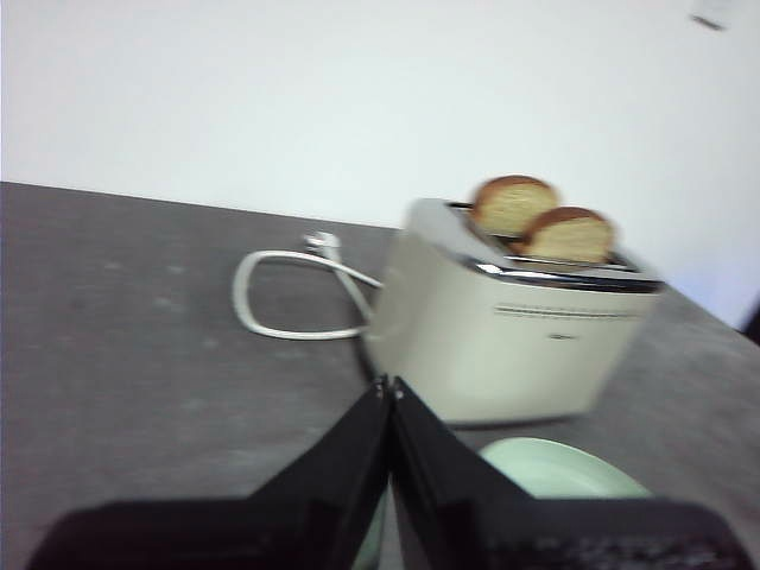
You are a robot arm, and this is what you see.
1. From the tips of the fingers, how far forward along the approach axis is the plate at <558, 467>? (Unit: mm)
287 mm
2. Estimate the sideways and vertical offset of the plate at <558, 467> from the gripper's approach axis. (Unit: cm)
15.4 cm to the right, then 25.5 cm down
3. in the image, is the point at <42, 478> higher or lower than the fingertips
lower
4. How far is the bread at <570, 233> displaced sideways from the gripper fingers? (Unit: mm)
154 mm to the right
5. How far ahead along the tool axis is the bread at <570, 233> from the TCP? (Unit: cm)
32.9 cm
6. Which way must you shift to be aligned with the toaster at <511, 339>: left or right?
right
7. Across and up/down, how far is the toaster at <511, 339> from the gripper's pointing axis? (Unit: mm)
103 mm to the right, then 130 mm down
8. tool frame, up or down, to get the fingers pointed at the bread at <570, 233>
down
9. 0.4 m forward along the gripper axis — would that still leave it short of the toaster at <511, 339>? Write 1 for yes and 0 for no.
0
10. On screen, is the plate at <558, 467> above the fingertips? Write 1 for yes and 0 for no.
0
